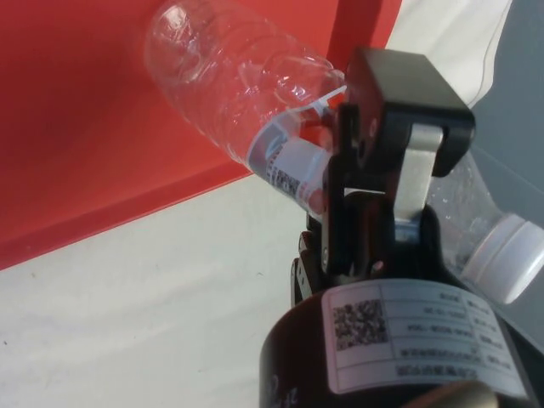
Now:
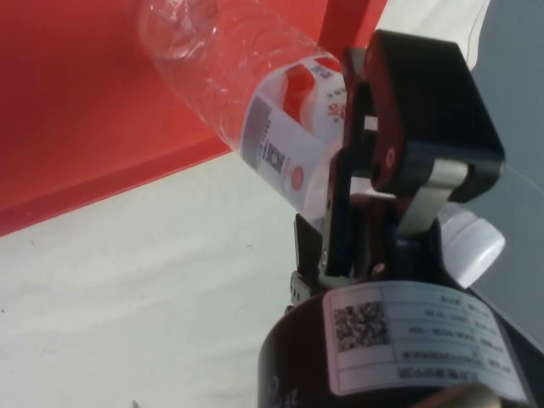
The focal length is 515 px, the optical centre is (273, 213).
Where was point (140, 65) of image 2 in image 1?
[143, 95]
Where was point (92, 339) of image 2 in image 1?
[97, 370]
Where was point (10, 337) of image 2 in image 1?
[13, 370]
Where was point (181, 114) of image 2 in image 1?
[186, 142]
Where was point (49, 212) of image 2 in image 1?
[50, 244]
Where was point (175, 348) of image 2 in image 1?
[184, 378]
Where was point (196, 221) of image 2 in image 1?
[204, 249]
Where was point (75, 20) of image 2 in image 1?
[74, 51]
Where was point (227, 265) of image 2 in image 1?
[237, 293]
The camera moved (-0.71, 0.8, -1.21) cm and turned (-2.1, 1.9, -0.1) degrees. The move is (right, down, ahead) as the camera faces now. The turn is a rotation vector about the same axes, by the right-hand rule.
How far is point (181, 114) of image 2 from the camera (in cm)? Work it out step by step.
Same point in image 1: (186, 142)
Lens distortion: small
With the camera's turn undone = (186, 142) rotated by (2.1, -1.9, 0.1) degrees = (168, 122)
Parallax in x = 168 - 181 = -13 px
Pixels from centre = 168 - 273 = -105 px
Depth = (focal length · move right - pixels from centre · move ahead) / parallax = (515 · (-0.71) - (-105) · (-1.21)) / (-13) = (-365.65 - 127.05) / (-13) = -492.7 / (-13) = 37.9 cm
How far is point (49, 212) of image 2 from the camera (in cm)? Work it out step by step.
Same point in image 1: (50, 244)
Lens distortion: small
With the camera's turn undone = (50, 244) rotated by (2.1, -1.9, 0.1) degrees = (30, 225)
Parallax in x = 30 - 49 = -19 px
Pixels from centre = 30 - 273 = -243 px
Depth = (focal length · move right - pixels from centre · move ahead) / parallax = (515 · (-0.71) - (-243) · (-1.21)) / (-19) = (-365.65 - 294.03) / (-19) = -659.68 / (-19) = 34.7 cm
